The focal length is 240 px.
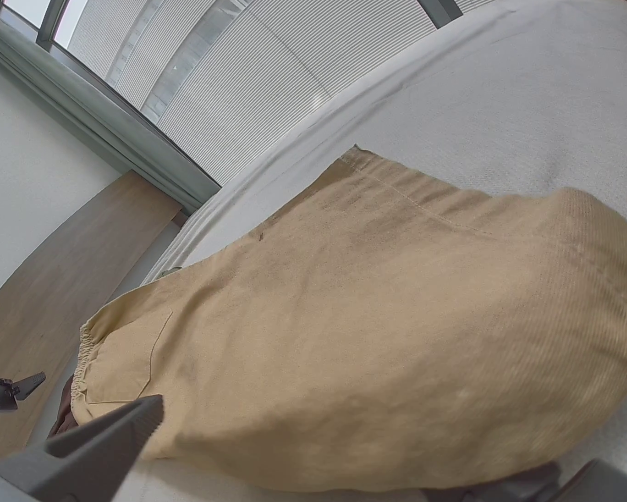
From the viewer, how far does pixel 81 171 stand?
2.886 feet

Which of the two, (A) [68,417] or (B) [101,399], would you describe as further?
(A) [68,417]

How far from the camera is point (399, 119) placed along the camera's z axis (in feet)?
0.783

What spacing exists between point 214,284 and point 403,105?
0.969ft

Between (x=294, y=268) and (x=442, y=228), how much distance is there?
86 mm

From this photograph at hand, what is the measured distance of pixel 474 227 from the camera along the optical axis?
3.69 inches

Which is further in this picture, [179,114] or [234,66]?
[179,114]

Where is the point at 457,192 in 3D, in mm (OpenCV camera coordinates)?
(72, -30, 112)

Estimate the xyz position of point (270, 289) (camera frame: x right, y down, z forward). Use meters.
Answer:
(-0.027, 0.024, 0.147)

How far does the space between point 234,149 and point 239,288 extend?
117.4 centimetres

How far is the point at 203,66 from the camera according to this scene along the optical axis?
892 millimetres

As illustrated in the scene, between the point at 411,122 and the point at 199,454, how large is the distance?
0.293m

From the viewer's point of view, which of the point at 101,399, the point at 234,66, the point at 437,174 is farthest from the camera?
the point at 234,66

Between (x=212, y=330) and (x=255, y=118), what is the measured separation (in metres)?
1.152

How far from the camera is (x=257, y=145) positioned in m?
1.132

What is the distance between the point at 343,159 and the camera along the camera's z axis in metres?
0.221

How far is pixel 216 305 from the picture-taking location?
0.601 feet

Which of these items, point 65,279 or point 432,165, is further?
point 65,279

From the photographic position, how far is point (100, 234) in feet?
2.687

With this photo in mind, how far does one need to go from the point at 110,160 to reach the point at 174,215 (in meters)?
0.522

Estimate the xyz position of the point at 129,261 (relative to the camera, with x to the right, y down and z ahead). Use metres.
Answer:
(-0.835, 0.027, 0.887)

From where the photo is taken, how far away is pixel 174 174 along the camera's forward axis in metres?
1.120

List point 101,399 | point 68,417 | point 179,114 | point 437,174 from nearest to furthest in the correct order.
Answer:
point 437,174 → point 101,399 → point 68,417 → point 179,114
